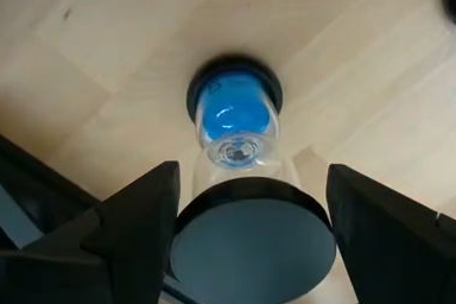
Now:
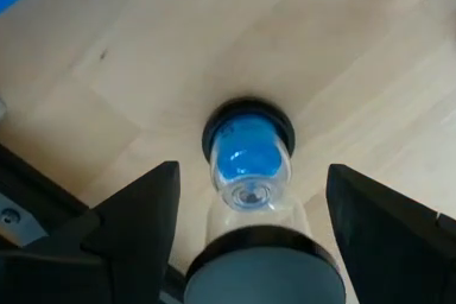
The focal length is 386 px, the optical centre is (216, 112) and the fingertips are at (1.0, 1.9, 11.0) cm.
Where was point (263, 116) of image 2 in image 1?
[249, 73]
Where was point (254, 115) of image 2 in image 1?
[241, 72]
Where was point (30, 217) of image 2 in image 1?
out of view
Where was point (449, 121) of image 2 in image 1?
[426, 84]
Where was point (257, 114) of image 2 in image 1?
[243, 70]
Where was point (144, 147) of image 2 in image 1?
[115, 112]
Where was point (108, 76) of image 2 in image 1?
[74, 37]
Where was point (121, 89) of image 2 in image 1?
[89, 51]
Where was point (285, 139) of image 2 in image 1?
[272, 96]
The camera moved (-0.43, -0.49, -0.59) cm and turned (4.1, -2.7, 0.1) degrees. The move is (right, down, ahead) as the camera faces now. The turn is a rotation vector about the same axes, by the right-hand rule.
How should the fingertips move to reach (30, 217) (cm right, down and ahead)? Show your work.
Match in image 1: out of view, so can't triangulate
Estimated depth ≈ 18.8 cm
Right of the camera = (x − centre x) × depth ÷ focal length = (30 − 216) × 18.8 ÷ 386 = -9.1 cm
Down from the camera = (y − centre y) × depth ÷ focal length = (217 − 112) × 18.8 ÷ 386 = 5.1 cm
Offset = (right, down, depth) − fingertips = (-9.1, 5.1, 18.8) − (1.0, 1.9, 11.0) = (-10.1, 3.2, 7.8) cm
Would the fingertips close on that exact spot? no
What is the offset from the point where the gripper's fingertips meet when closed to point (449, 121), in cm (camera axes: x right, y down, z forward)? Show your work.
Match in image 1: (426, 84)
Lens distortion: small
Without the rotation = (426, 84) rotated by (-4.1, 2.7, -0.1) degrees = (450, 111)
Shift in y = 111 − 121 = -10 px
Pixels from centre = 111 − 112 = -1 px
Depth = (focal length × move down − pixels from centre × move ahead) ÷ shift = (386 × (-0.49) − (-1) × (-0.59)) ÷ (-10) = (-189.14 − 0.59) ÷ (-10) = -189.73 ÷ (-10) = 19.0 cm
Right of the camera = (x − centre x) × depth ÷ focal length = (449 − 216) × 19.0 ÷ 386 = 11.5 cm
Down from the camera = (y − centre y) × depth ÷ focal length = (121 − 112) × 19.0 ÷ 386 = 0.4 cm
Offset = (right, down, depth) − fingertips = (11.5, 0.4, 19.0) − (1.0, 1.9, 11.0) = (10.5, -1.5, 8.0) cm
Would the fingertips close on that exact spot? no
